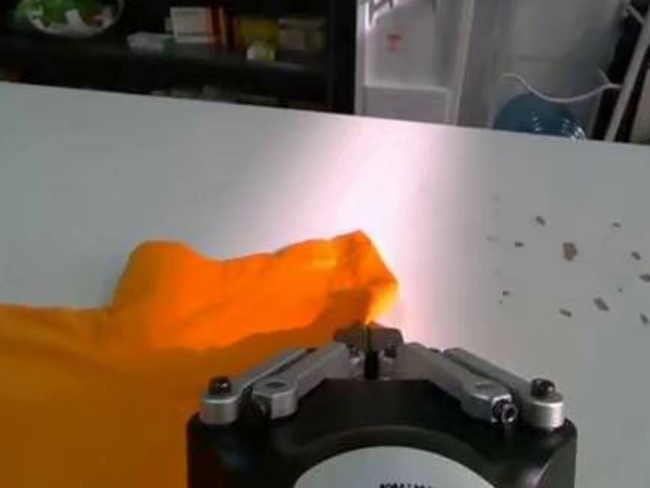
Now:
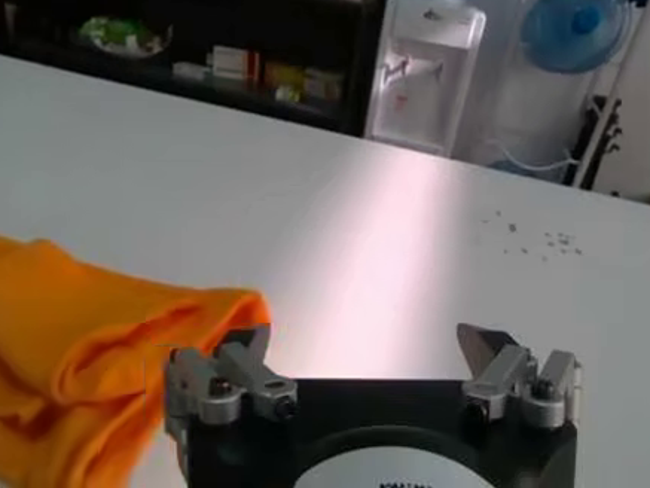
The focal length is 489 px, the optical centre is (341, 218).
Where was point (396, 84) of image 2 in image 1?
[384, 20]
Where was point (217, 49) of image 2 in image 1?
[175, 11]
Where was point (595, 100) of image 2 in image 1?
[634, 4]
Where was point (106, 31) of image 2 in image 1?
[44, 10]
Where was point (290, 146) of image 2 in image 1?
[188, 143]
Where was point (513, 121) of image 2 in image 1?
[533, 45]
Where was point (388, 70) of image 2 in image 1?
[373, 5]
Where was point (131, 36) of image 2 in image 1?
[72, 11]
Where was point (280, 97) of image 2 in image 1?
[252, 57]
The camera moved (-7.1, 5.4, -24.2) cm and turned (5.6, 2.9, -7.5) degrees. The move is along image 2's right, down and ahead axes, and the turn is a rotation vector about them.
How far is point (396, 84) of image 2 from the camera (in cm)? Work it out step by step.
Same point in image 1: (384, 20)
Lens distortion: small
Corrected for the turn = (384, 20) rotated by (-5.6, -2.9, 7.5) degrees = (380, 80)
Shift in x = 380 − 396 = -16 px
Pixels from centre = 380 − 341 = 39 px
Depth = (focal length × move right − pixels from centre × move ahead) / shift = (489 × (-7.1) − 39 × (-24.2)) / (-16) = (-3471.9 − (-943.8)) / (-16) = -2528.1 / (-16) = 158.0 cm
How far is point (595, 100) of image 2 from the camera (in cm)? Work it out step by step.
Same point in image 1: (634, 4)
Lens distortion: small
Corrected for the turn = (634, 4) rotated by (-5.6, -2.9, 7.5) degrees = (613, 99)
Shift in x = 613 − 595 = 18 px
Pixels from centre = 613 − 341 = 272 px
Depth = (focal length × move right − pixels from centre × move ahead) / shift = (489 × (-7.1) − 272 × (-24.2)) / 18 = (-3471.9 − (-6582.4)) / 18 = 3110.5 / 18 = 172.8 cm
